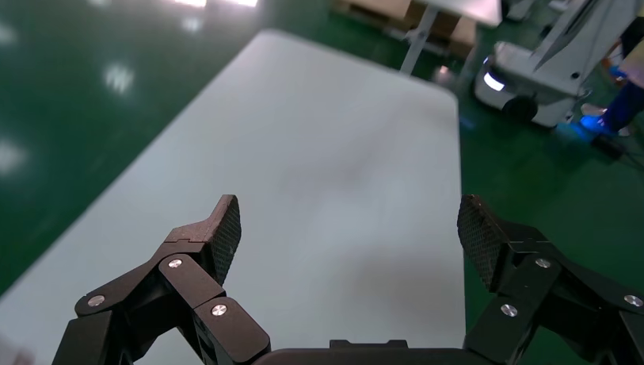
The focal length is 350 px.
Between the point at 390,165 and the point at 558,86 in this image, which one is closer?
the point at 390,165

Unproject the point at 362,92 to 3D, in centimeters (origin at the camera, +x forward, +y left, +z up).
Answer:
(82.3, -9.6, 21.4)

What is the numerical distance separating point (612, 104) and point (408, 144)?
6.775ft

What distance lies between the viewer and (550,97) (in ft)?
6.454

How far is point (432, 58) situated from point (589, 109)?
3.592 ft

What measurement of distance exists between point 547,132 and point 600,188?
440 mm

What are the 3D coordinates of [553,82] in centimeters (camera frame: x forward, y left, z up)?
(192.9, -130.0, 56.4)

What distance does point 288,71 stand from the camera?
798mm

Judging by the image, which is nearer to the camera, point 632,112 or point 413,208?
point 413,208

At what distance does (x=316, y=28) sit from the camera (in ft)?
7.681

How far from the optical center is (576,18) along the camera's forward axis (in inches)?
67.92

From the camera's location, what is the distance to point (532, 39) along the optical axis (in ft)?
10.250

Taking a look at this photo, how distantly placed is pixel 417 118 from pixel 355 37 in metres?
1.825

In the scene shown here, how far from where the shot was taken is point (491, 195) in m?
1.616

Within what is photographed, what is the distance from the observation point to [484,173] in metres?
1.712

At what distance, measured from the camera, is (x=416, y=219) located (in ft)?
2.004

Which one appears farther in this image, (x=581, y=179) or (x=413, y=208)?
(x=581, y=179)

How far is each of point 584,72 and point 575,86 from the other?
7.6 centimetres

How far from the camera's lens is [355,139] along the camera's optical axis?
2.325 ft

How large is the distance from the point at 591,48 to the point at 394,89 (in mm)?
1588

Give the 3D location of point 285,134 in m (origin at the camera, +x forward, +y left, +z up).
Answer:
(0.669, 0.071, 0.093)
